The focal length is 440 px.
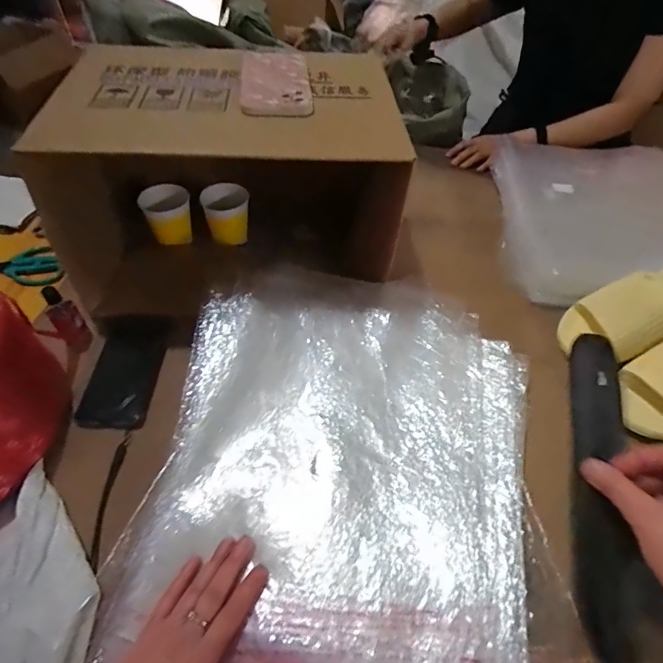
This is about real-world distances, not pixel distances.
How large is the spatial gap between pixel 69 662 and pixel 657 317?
2.363 feet

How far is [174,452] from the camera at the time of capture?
46.3 centimetres

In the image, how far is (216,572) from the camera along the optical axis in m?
0.39

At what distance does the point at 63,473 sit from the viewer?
460 mm

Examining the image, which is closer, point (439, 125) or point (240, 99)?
point (240, 99)

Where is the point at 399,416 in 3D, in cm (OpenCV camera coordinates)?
(7.7, 9.5, 49.7)

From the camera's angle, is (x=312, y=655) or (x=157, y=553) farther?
(x=157, y=553)

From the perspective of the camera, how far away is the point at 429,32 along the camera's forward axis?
1088 millimetres

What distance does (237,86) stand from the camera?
1.738ft

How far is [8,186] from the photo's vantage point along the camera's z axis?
0.87 metres

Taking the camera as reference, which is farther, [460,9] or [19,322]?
[460,9]

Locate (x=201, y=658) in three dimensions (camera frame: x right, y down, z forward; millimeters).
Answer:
(-103, 260, 353)

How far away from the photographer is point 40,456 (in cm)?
47.1

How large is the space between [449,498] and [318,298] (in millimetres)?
283

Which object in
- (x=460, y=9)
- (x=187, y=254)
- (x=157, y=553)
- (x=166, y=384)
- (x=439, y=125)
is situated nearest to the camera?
(x=157, y=553)

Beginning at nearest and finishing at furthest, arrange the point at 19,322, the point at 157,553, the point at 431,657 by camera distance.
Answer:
the point at 431,657
the point at 157,553
the point at 19,322

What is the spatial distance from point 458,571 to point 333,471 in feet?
0.48

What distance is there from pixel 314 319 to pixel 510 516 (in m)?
0.31

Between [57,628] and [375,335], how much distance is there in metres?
0.42

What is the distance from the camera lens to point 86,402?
51.5 centimetres

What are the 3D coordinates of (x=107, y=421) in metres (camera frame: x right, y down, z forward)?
(-0.256, 0.103, 0.508)

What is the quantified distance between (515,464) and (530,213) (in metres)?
0.50

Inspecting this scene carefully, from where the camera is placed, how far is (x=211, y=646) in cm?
35.9
